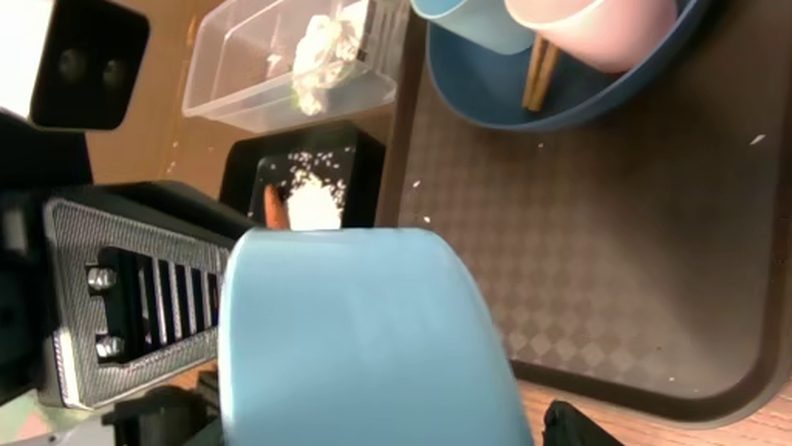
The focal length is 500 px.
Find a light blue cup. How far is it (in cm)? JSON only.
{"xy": [378, 434], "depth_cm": 7.6}
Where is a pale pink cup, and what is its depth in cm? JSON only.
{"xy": [607, 24], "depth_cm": 25.9}
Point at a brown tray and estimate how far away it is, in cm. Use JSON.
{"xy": [621, 223], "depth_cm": 30.3}
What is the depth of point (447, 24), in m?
0.332
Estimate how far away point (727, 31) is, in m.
0.276
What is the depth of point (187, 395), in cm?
43.7
